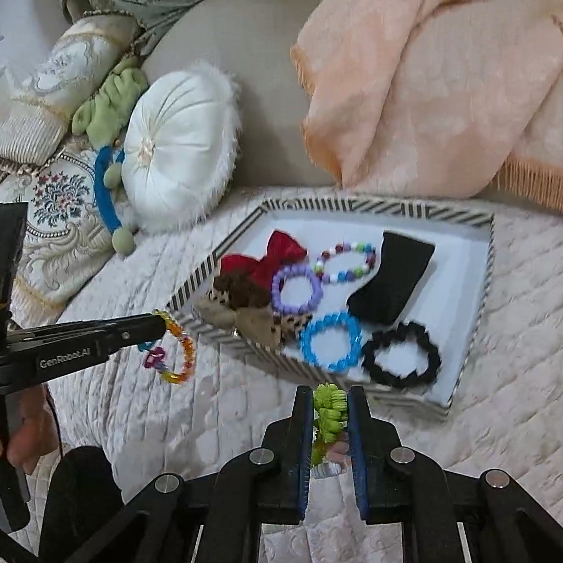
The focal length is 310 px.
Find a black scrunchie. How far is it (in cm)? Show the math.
Location: (383, 338)
Opposite edges: (362, 365), (438, 349)
Apparent span = sqrt((438 - 362)^2 + (365 - 349)^2) = 78 px
Real span ≈ 6.2 cm
Distance from the camera = focal length * real span / apparent span = 310 * 6.2 / 78 = 24.6 cm
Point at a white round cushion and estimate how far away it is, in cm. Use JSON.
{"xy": [180, 145], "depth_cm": 46.0}
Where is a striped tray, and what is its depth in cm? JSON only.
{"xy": [446, 302], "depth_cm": 27.5}
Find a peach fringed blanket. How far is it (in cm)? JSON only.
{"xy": [446, 79], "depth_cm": 27.6}
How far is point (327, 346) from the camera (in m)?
0.281
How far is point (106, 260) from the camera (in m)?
0.631
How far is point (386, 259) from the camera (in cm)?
29.1
